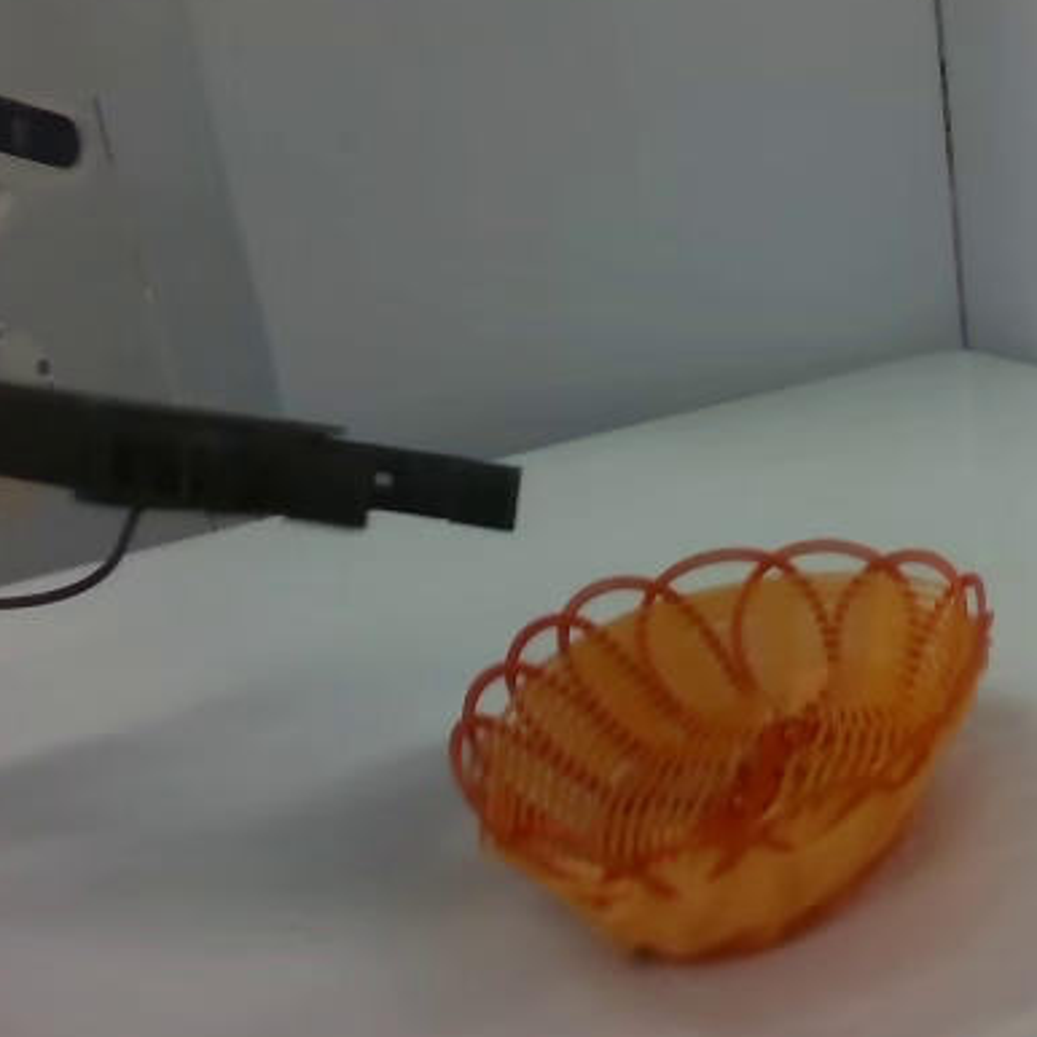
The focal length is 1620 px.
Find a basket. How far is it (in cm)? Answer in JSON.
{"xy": [734, 745], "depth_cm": 46.5}
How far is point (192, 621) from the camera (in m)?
0.695
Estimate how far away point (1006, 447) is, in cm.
75.9
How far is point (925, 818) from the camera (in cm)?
43.7
